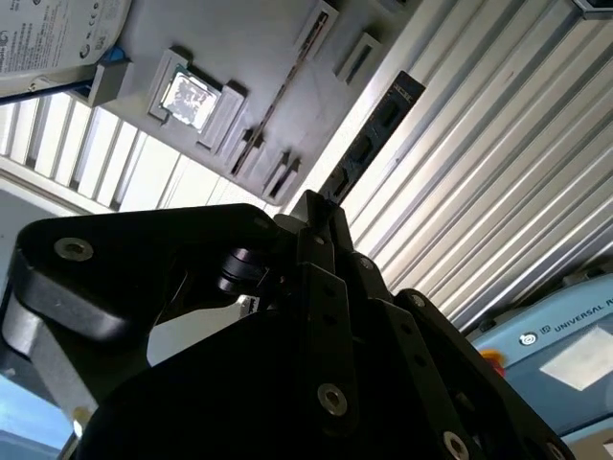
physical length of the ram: 0.054 metres
